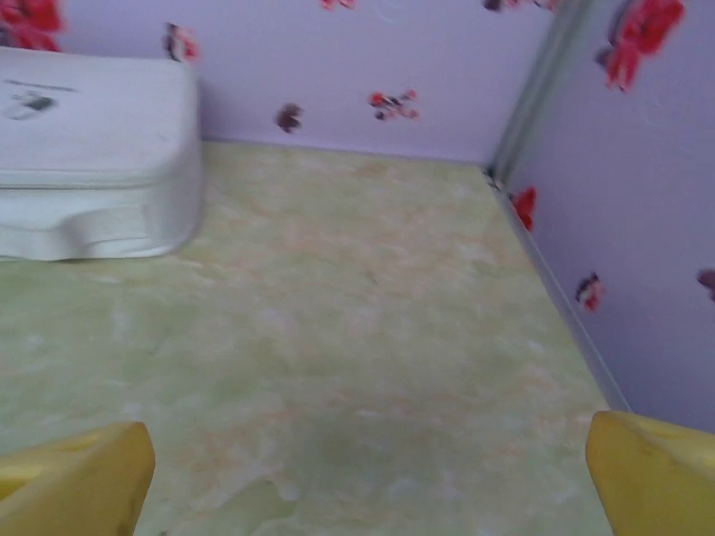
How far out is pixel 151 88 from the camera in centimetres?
41.6

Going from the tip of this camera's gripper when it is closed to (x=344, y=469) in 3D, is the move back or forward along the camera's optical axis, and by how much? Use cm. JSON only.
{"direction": "forward", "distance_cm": 19.4}

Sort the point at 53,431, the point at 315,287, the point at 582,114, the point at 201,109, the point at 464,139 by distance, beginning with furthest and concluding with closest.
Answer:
the point at 464,139, the point at 201,109, the point at 582,114, the point at 315,287, the point at 53,431

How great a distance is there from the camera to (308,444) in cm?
29.4

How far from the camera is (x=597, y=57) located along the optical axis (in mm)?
482

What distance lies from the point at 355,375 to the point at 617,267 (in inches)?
11.87

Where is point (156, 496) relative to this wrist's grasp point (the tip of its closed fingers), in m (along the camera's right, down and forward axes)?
(-0.123, 0.099, 0.163)

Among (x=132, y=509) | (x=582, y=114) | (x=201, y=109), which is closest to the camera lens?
(x=132, y=509)

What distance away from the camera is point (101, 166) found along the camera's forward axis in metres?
0.318

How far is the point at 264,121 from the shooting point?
568mm

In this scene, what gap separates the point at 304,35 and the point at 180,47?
5.64 inches

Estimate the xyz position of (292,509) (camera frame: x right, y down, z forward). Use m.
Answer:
(-0.042, 0.147, 0.264)

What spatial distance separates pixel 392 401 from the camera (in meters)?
0.328

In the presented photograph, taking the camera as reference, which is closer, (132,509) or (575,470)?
(132,509)

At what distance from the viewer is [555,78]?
0.538m

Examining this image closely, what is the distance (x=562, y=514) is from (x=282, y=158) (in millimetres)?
456

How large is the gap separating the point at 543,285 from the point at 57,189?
1.449ft

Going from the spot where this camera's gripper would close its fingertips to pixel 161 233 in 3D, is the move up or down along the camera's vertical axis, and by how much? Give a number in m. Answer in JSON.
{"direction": "up", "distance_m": 0.067}

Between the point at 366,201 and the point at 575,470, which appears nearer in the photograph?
the point at 575,470

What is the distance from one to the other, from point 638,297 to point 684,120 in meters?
0.165

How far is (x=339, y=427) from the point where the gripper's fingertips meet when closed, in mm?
227

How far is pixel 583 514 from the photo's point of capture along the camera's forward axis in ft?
0.960

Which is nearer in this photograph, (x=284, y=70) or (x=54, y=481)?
(x=54, y=481)

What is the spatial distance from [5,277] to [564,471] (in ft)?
1.496

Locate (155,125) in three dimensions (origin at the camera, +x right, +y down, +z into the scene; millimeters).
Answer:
(-175, -123, 370)

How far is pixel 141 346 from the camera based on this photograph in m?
0.323

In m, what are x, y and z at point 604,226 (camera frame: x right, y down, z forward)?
(0.262, -0.046, 0.464)
